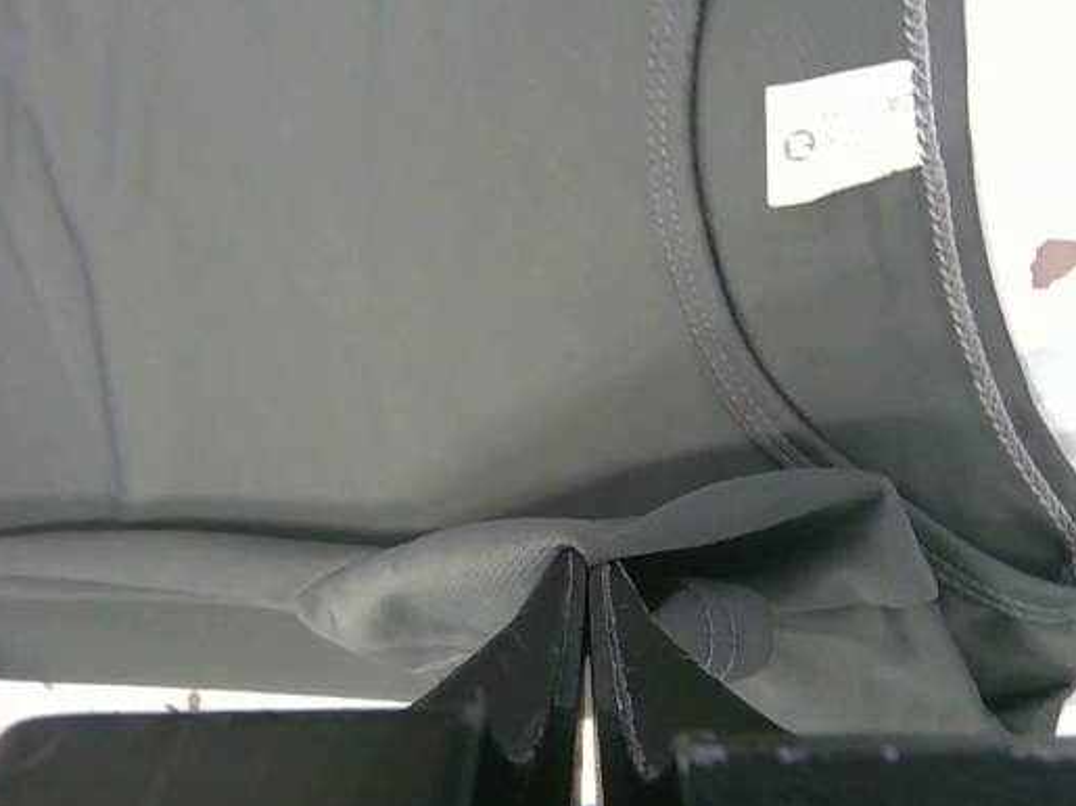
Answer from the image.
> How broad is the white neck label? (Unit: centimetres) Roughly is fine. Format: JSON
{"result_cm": 3}
